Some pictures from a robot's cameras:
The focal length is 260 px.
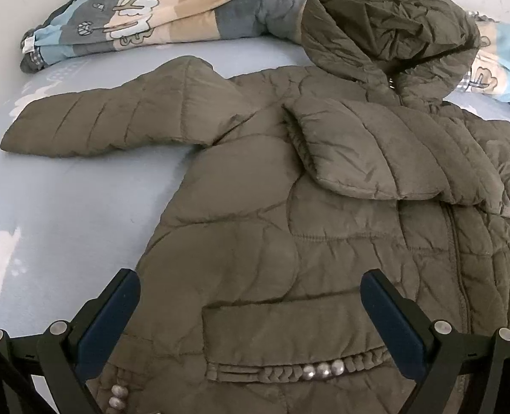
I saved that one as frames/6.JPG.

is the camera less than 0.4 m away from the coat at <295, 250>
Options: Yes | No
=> Yes
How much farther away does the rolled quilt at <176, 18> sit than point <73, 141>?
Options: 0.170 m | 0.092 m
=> 0.170 m
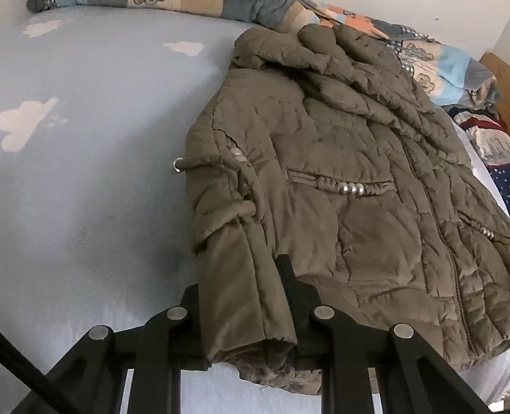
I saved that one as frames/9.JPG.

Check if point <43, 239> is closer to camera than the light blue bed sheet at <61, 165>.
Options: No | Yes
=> Yes
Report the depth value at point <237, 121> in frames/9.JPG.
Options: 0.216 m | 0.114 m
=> 0.216 m
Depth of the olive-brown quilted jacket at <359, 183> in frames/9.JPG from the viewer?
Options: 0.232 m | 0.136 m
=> 0.232 m
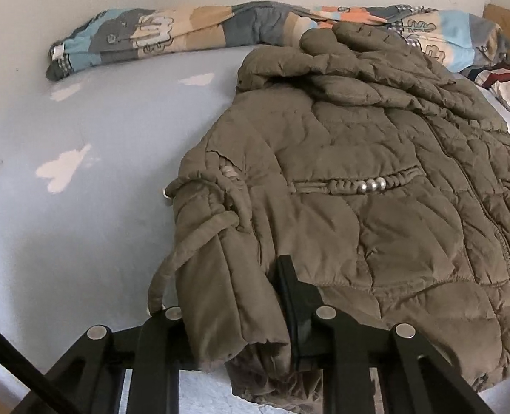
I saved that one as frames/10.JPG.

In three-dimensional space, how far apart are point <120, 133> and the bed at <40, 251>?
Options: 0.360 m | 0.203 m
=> 0.203 m
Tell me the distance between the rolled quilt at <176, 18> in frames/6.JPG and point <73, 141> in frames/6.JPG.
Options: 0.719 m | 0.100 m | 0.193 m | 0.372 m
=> 0.372 m
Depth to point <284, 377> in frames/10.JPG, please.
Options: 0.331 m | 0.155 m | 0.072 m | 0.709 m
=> 0.072 m
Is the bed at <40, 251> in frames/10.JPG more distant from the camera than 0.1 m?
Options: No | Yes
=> Yes
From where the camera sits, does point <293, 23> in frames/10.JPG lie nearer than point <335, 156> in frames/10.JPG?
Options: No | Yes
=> No
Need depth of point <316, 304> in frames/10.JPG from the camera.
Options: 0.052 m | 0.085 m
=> 0.085 m
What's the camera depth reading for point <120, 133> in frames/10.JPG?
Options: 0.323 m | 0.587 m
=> 0.323 m
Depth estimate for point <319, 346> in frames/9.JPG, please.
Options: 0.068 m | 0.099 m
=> 0.068 m
